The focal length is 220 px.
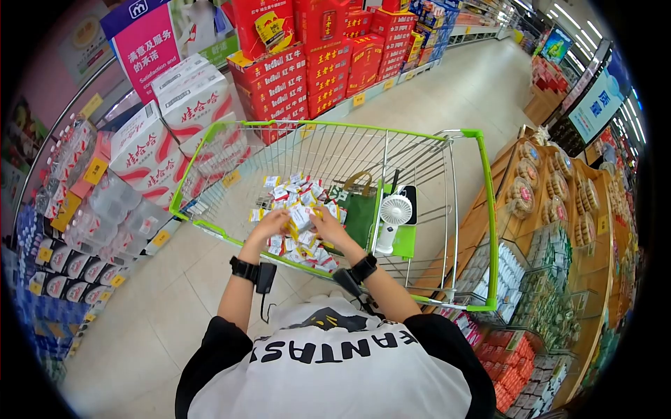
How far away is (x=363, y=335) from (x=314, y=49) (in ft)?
4.281

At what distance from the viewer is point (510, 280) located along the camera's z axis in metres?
0.582

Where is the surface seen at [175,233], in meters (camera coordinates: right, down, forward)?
(-1.094, 0.253, 1.284)

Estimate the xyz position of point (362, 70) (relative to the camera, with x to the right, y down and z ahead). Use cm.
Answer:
(30.0, -103.6, 148.6)

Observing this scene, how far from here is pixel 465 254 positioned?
860 millimetres

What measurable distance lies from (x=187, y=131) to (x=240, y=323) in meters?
0.993

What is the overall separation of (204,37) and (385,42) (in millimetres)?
1701

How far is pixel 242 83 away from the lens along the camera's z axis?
100.3cm

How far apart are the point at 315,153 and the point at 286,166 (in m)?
0.276

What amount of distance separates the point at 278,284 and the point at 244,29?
1.388 metres

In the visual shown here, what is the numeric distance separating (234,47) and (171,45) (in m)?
0.731

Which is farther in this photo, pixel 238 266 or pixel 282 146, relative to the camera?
pixel 282 146

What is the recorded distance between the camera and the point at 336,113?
170.3cm

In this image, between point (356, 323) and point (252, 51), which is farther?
point (252, 51)

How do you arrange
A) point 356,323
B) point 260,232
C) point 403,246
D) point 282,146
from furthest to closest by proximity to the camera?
1. point 282,146
2. point 403,246
3. point 260,232
4. point 356,323

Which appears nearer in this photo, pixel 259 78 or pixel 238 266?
pixel 238 266

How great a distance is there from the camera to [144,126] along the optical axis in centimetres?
71.8

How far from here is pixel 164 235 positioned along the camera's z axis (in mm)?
1219

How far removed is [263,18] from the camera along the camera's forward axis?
2.350 ft

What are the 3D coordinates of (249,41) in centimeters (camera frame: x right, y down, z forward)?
(-37.1, -77.5, 79.8)

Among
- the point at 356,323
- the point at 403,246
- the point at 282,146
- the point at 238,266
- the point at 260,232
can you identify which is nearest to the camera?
the point at 356,323

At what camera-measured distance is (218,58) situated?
5.674 feet

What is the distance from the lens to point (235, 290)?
0.372m
